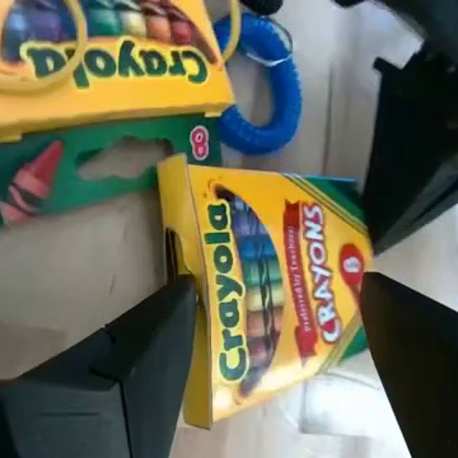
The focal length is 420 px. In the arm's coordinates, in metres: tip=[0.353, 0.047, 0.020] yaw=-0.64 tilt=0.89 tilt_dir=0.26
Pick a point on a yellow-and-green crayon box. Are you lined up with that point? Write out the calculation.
Yellow-and-green crayon box: at (271, 286)
Going straight down, the gripper lands at: (250, 304)
Offset right in the picture ≈ 0.008 m
Offset up in the picture ≈ 0.006 m
Picture right, in the arm's axes = (cos(yaw), sin(yaw)) = (cos(-0.64), sin(-0.64)) = (0.802, -0.597)
Picture up, in the arm's axes = (-sin(yaw), cos(yaw)) = (0.597, 0.802)
Move = offset right × picture right + offset up × picture up = 0.008 × (0.802, -0.597) + 0.006 × (0.597, 0.802) = (0.010, 0.000) m
Target = tip + move = (0.353, 0.047) + (0.010, 0.000) = (0.363, 0.047) m
Distance to move = √(0.010² + 0.000²) = 0.010 m
Lined up (within 0.02 m)? 0.010 < 0.02, so yes
